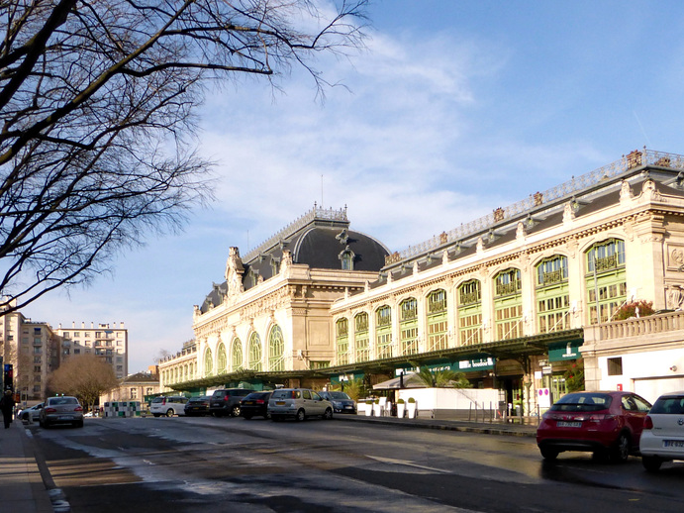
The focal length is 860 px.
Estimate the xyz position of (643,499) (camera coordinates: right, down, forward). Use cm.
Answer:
(407, 328, 1155)

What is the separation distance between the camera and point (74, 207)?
758 inches

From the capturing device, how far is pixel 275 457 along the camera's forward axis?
18.7 m

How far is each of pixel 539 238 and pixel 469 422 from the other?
789 inches

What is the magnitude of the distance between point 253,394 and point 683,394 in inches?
1277

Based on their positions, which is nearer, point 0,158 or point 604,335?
point 0,158

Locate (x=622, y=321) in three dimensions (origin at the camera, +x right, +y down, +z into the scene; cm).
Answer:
(960, 222, 2934)

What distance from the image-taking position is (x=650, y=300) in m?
43.4

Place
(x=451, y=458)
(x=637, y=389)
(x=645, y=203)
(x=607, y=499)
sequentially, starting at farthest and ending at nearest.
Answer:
(x=645, y=203), (x=637, y=389), (x=451, y=458), (x=607, y=499)

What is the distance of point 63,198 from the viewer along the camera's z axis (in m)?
17.8

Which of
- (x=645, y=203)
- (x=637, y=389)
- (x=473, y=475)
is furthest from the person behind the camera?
(x=645, y=203)

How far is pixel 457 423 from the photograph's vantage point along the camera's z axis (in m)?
34.2

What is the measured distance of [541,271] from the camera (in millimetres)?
52863

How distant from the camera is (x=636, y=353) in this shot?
28026mm

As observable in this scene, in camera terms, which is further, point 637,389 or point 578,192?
point 578,192

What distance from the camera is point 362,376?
73.9 meters

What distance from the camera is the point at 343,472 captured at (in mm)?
15055

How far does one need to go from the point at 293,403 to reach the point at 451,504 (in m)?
29.7

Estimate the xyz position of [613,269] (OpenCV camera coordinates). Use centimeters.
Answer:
(1486, 73, 4690)

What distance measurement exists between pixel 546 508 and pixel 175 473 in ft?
24.1

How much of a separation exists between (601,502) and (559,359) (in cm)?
3754

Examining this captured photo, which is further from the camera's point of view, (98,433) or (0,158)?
(98,433)

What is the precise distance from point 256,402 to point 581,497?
3447 centimetres
